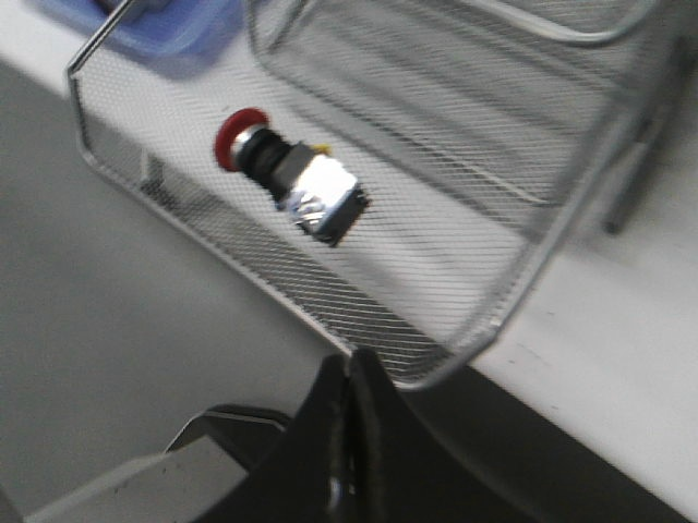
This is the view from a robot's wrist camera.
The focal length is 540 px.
What's the z-distance of point column 192, row 378 from the camera?
Answer:
1.165 m.
Work out how far point column 217, row 290 is from the camera's viewpoint.
Answer:
1.225 m.
Please tell me the depth of point column 241, row 506 as seen from the camera.
Answer:
0.063 m.
I need to know: is point column 376, row 138 nearer the camera than point column 139, row 226 is?
Answer:
Yes.
Estimate how far point column 414, row 486 lies from point column 217, row 290 in the physical scene.
Answer:
1.199 m.
How do point column 414, row 486 and point column 477, row 80 compare, which is closer to the camera?
Answer:
Point column 414, row 486.
